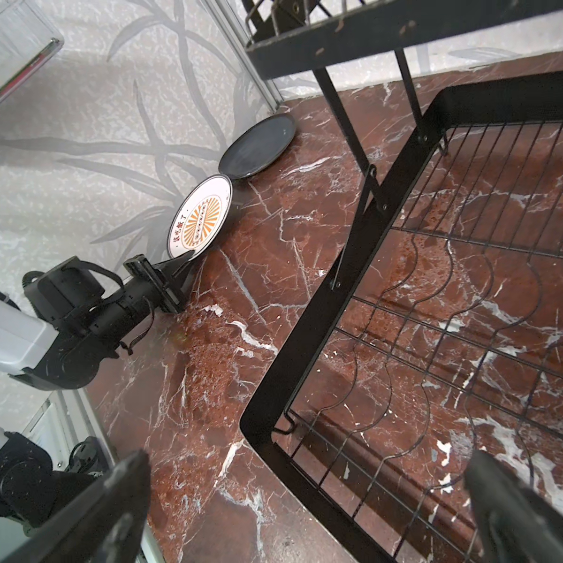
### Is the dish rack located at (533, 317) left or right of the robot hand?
Right!

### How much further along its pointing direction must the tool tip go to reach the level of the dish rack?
6.6 inches or so.

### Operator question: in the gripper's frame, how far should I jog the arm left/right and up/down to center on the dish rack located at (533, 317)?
Move 7.6 inches right and 2.2 inches down.

